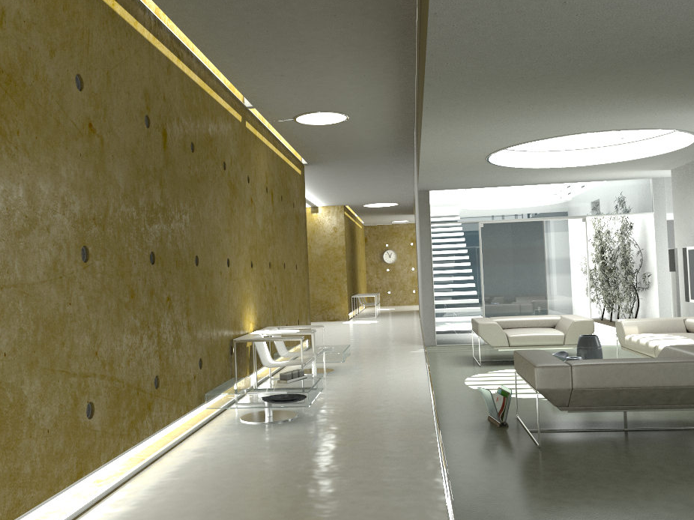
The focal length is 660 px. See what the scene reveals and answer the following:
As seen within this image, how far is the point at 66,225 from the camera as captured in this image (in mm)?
3619

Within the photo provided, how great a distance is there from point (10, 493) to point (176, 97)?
3450mm

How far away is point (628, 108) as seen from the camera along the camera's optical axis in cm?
619

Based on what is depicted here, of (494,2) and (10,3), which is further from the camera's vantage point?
(494,2)

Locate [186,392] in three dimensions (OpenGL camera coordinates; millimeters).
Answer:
(-1309, -1083, -5386)

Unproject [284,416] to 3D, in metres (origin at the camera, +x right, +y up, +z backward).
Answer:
(-0.57, -1.42, -6.01)

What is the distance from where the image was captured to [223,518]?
3.52m

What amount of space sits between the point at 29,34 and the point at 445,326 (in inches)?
359

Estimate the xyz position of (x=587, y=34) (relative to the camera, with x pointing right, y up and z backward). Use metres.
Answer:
(1.50, 1.41, -4.18)

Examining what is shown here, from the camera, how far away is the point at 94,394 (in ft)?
12.6

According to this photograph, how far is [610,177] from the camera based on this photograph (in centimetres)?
1105

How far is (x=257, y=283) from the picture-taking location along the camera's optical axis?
8.03m

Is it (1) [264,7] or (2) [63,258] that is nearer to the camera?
(2) [63,258]

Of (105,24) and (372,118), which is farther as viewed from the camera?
(372,118)

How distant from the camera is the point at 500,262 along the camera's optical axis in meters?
11.4

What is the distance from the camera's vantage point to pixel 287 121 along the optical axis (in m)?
8.58

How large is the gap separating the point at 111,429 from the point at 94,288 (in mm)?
883

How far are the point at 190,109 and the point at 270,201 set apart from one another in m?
3.27

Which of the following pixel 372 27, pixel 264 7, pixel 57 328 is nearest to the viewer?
pixel 57 328

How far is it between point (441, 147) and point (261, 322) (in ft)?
9.90

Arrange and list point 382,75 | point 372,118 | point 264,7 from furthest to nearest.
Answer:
point 372,118 > point 382,75 > point 264,7

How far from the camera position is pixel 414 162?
40.2 feet

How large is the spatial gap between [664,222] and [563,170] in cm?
254
